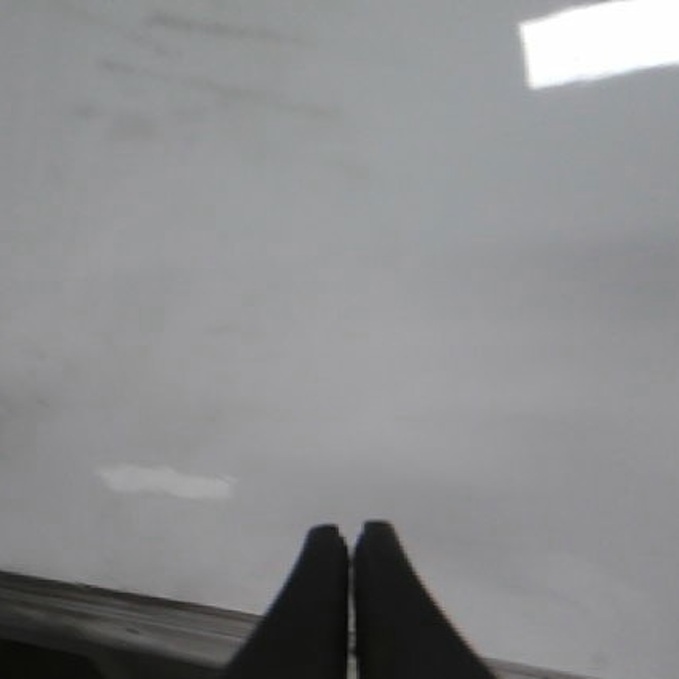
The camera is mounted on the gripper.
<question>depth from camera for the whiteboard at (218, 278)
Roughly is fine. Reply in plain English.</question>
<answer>Around 28 centimeters.</answer>
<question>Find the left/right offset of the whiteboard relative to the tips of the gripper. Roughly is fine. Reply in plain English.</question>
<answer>Roughly 5 centimeters left.</answer>
